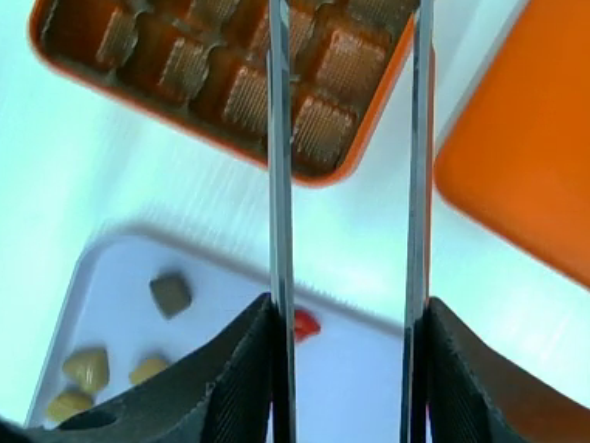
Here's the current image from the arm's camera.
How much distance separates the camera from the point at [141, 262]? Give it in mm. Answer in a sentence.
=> From the viewpoint of this photo, the point at [141, 262] is 390 millimetres away.
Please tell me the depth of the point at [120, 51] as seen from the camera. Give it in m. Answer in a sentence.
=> Along the camera's viewing axis, the point at [120, 51] is 0.377 metres out.
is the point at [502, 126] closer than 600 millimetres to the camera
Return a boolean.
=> true
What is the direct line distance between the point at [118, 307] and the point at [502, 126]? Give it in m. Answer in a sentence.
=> The actual distance between the point at [118, 307] and the point at [502, 126] is close to 0.261 metres.
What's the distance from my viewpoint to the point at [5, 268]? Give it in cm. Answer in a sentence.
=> From the viewpoint of this photo, the point at [5, 268] is 40.8 centimetres away.
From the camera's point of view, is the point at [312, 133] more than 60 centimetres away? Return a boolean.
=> false
